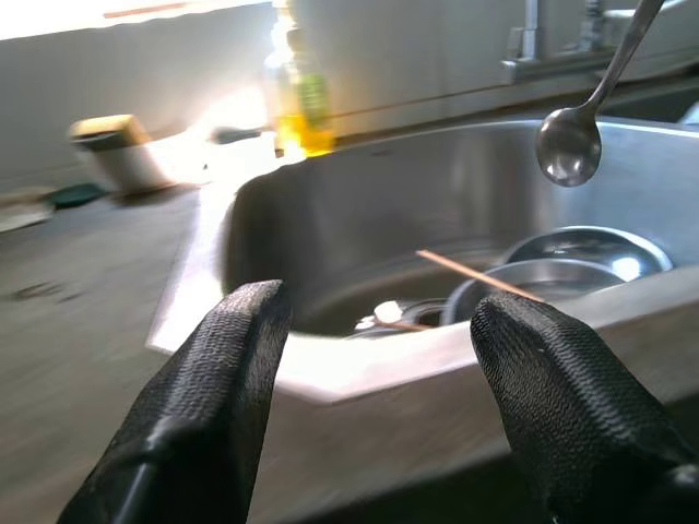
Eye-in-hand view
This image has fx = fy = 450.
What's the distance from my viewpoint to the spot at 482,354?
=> 0.101 meters
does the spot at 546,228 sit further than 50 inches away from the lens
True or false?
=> false
